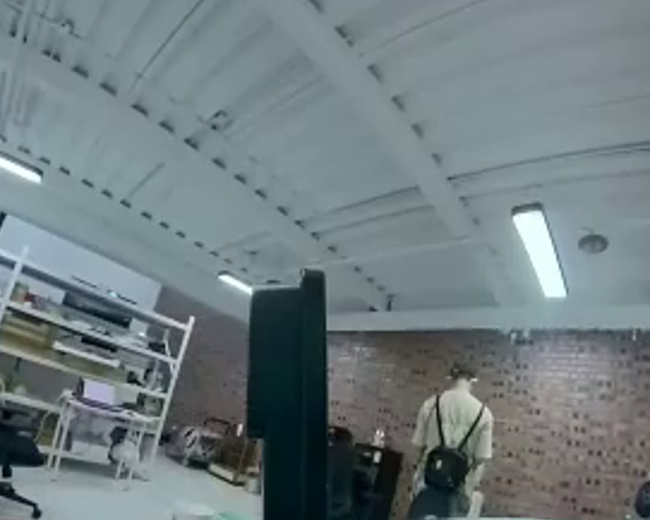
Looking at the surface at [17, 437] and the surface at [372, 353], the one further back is the surface at [372, 353].
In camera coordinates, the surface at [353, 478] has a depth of 3.02 m.
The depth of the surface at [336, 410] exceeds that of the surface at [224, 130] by 1.32 m.
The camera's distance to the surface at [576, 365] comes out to 2.76 m.
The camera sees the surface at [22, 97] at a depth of 2.30 m.
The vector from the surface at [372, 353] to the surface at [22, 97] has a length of 4.12 m.
